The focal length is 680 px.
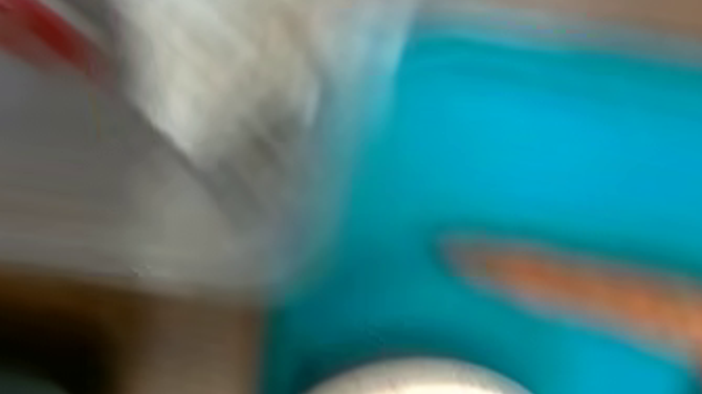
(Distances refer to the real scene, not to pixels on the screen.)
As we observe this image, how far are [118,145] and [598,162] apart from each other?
17.0 cm

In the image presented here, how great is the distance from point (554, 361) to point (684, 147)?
0.309ft

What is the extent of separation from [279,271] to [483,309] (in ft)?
0.258

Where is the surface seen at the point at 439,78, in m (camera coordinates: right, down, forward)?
(0.030, -0.040, 0.239)

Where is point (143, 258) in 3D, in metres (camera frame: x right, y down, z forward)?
(-0.075, 0.023, 0.247)

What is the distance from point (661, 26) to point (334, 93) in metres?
0.117

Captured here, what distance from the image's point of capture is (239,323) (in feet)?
0.832

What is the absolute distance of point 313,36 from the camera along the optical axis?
23.0cm

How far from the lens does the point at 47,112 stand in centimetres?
23.1

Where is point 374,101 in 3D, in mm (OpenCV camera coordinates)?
(8, -32, 239)

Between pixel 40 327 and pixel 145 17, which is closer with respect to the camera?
pixel 145 17

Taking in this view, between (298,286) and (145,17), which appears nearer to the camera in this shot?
(145,17)

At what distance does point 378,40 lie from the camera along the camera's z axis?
9.26 inches

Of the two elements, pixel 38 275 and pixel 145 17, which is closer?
pixel 145 17

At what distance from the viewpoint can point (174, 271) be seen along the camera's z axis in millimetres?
248

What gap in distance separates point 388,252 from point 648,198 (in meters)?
0.099

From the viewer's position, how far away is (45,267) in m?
0.244

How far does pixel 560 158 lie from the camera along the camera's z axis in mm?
248

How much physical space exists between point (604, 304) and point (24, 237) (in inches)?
8.55

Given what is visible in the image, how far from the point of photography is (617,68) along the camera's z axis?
24.4cm

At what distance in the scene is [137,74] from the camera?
23.3 cm
